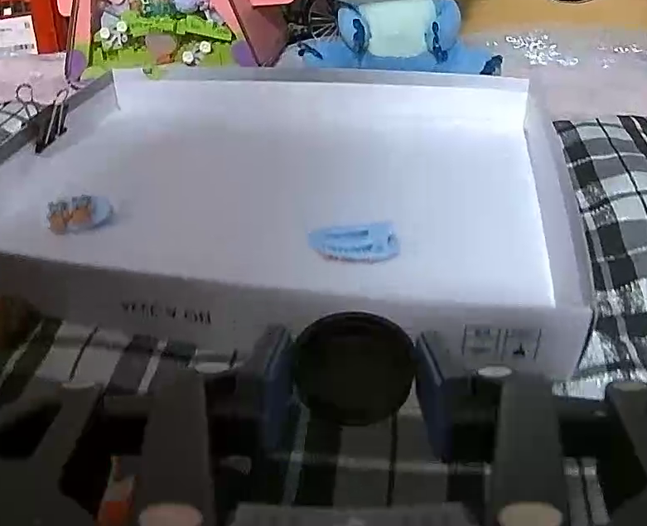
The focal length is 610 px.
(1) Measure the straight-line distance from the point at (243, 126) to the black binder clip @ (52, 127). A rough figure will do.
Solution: It's about 0.12 meters.
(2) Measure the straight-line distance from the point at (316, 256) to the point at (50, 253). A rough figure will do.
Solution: It's about 0.13 meters.
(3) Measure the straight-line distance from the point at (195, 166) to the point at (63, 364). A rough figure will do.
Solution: It's about 0.16 meters.
